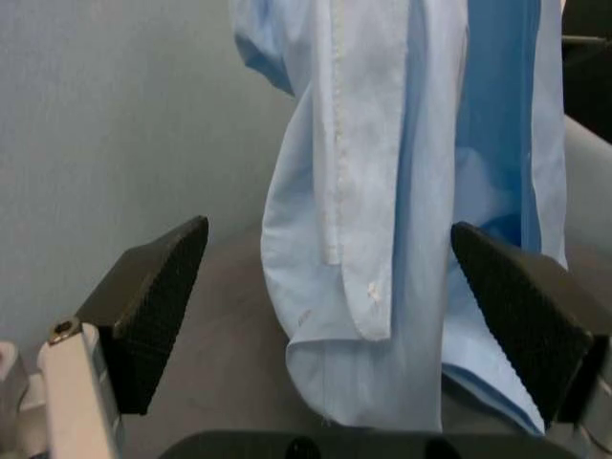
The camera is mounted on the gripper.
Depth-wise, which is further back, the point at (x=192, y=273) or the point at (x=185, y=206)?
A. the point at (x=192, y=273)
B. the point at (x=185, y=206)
B.
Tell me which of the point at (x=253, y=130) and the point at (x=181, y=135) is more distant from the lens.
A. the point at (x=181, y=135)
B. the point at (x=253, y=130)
B.
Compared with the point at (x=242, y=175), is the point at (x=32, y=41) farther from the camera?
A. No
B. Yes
A.
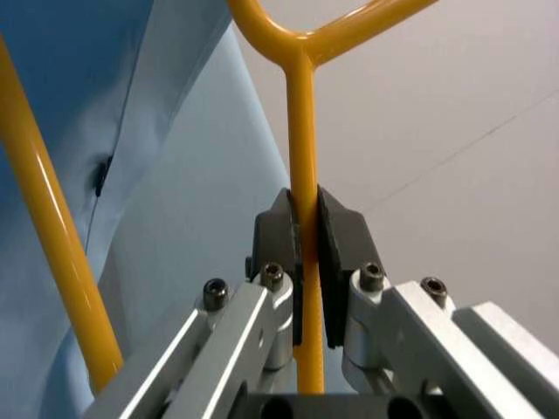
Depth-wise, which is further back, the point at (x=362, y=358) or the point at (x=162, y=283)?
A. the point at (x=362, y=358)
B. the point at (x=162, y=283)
B.
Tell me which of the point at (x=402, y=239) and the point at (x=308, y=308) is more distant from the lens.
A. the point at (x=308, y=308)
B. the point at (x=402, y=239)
B.
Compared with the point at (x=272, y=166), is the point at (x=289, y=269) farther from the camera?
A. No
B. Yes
A.
